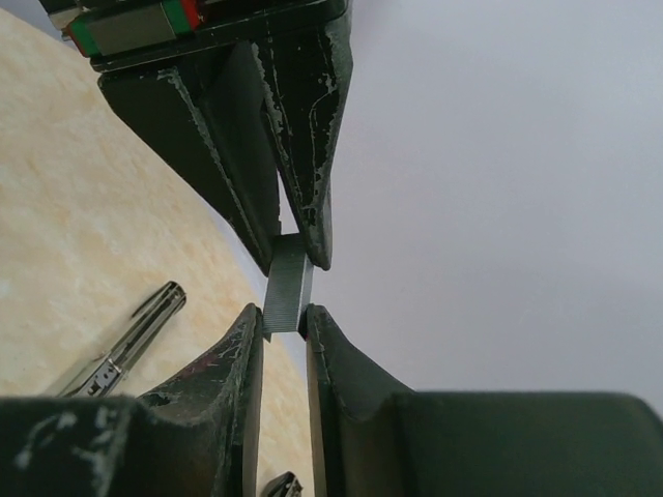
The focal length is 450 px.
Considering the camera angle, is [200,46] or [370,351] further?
[370,351]

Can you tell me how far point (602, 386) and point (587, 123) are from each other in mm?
327

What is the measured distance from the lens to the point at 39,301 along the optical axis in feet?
1.022

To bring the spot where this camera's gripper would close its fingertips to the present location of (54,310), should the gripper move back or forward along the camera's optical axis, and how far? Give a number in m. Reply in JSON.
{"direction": "forward", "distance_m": 0.170}

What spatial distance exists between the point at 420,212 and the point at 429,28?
0.256 meters

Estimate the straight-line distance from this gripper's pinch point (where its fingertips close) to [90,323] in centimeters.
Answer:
26.7

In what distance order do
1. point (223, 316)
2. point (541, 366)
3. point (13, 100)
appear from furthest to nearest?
point (541, 366)
point (223, 316)
point (13, 100)

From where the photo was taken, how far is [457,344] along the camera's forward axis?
619 mm

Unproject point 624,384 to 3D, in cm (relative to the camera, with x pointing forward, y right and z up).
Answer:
(56.7, 35.7, -16.7)

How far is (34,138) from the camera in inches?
16.17

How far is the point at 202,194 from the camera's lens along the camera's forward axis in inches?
5.09

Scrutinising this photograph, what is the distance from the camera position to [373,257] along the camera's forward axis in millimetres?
650

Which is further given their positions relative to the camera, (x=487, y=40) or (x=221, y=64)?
(x=487, y=40)

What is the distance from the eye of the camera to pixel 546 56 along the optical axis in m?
0.589

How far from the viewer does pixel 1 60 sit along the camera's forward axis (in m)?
0.433

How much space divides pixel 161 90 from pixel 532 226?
1.887ft

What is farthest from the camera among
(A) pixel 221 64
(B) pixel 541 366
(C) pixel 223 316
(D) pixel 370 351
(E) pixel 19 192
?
(D) pixel 370 351

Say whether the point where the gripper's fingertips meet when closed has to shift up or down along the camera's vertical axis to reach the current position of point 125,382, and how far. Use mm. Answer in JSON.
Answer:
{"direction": "down", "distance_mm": 85}

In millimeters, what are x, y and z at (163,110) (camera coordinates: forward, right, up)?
(108, -42, 34)

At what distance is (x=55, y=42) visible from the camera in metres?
0.556

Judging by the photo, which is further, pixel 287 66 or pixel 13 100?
pixel 13 100

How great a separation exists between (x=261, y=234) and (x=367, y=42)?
1.952 ft

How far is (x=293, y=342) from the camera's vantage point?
681 millimetres

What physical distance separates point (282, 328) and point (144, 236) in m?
0.410

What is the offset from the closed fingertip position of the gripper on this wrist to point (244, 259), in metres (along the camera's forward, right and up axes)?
(0.558, -0.124, 0.004)

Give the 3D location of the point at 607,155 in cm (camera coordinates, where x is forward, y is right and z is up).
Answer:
(57.0, 33.8, 11.4)

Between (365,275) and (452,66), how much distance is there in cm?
31.2
